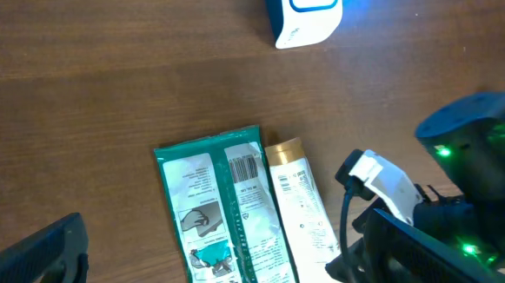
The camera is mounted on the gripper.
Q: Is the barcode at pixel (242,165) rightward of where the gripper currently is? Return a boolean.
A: True
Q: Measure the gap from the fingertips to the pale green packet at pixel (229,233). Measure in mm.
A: 273 millimetres
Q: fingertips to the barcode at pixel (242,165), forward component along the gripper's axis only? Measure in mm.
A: 242 millimetres
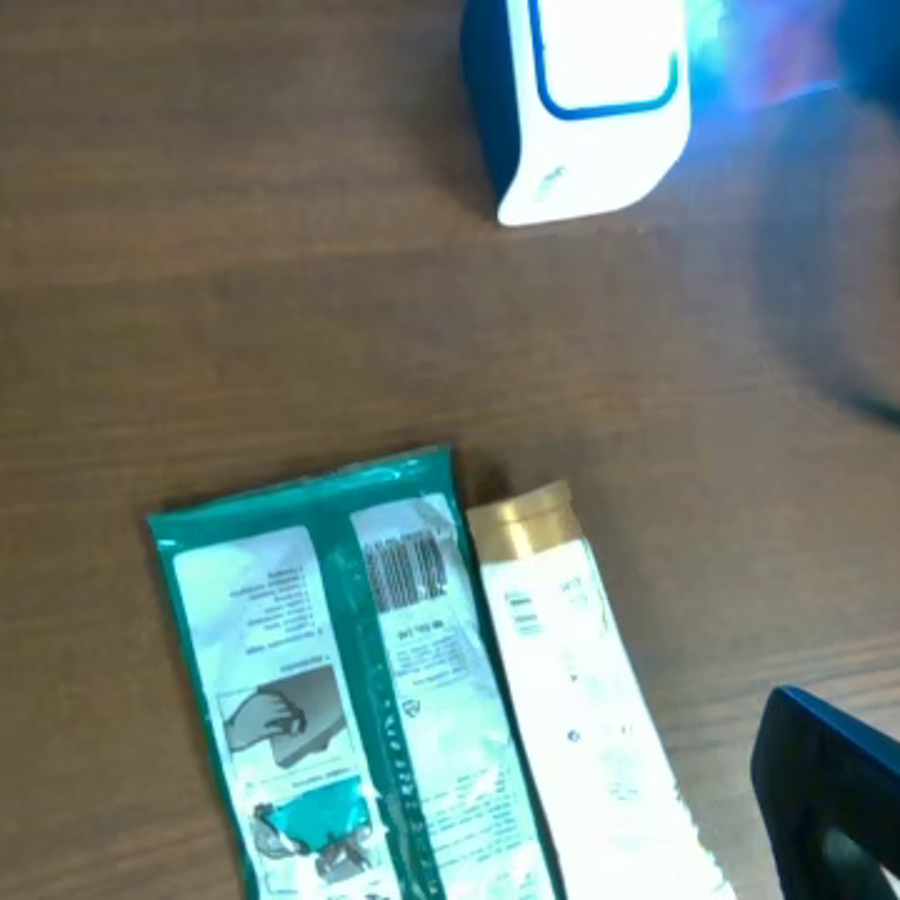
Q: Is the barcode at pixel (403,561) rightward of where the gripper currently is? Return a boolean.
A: True
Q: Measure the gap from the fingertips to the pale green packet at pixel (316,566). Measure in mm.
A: 270 millimetres
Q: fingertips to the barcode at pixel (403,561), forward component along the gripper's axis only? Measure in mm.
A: 242 millimetres
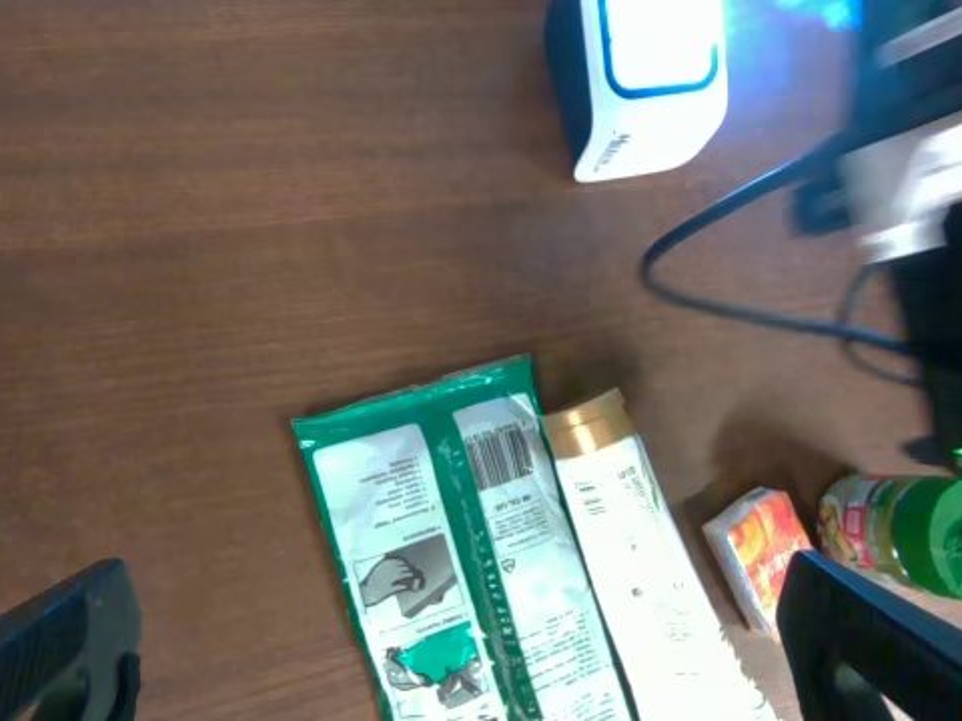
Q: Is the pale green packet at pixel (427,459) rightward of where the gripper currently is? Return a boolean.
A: False
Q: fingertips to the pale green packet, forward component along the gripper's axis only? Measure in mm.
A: 232 millimetres
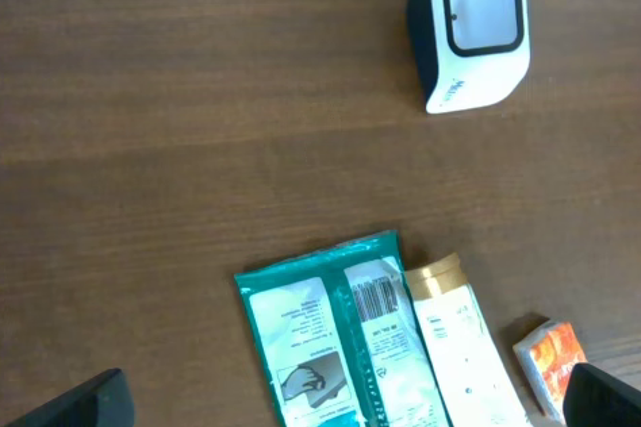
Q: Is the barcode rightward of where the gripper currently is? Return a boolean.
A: True
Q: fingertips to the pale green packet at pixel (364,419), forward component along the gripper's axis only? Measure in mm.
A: 179 millimetres
